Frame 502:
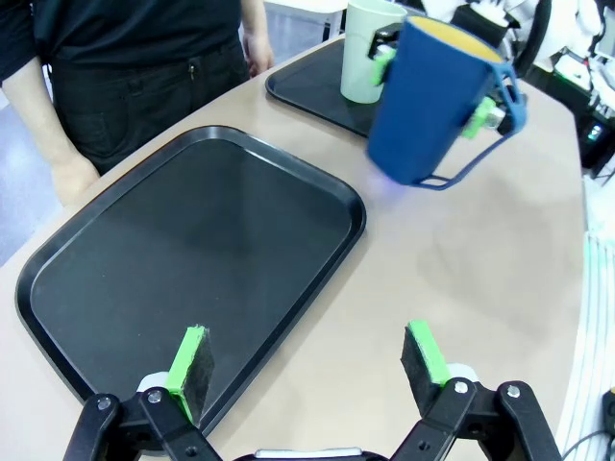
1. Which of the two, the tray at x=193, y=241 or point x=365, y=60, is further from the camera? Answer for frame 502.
point x=365, y=60
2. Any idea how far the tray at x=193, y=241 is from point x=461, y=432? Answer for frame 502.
about 0.305 metres
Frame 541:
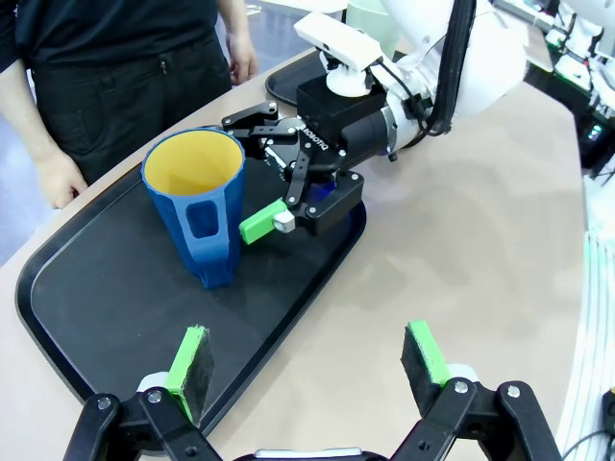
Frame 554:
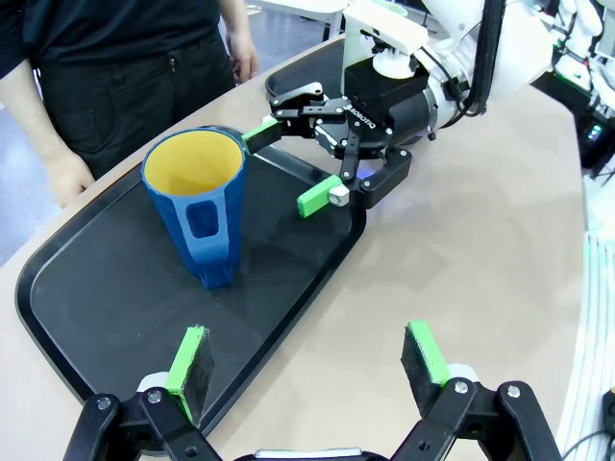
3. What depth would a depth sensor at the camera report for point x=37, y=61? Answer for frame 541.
about 0.353 metres
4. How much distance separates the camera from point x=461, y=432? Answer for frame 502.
about 0.090 metres
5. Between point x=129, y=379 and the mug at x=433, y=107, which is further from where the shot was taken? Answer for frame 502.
point x=129, y=379
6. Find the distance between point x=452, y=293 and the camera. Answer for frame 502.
about 0.337 metres
